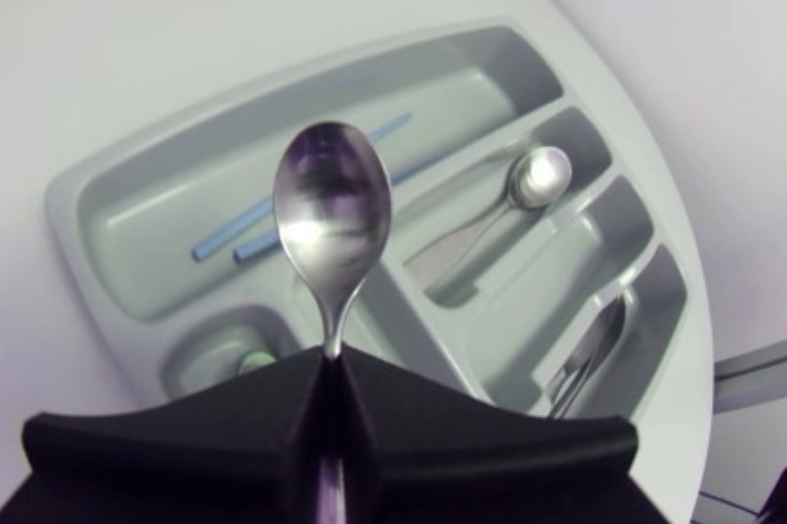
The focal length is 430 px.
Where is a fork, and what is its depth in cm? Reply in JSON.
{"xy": [589, 343], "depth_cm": 27.6}
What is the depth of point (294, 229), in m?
0.102
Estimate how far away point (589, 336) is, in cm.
27.9
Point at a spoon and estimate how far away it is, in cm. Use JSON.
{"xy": [330, 223], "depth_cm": 10.1}
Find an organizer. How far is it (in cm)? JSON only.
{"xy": [136, 206], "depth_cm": 20.3}
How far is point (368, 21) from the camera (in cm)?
32.7
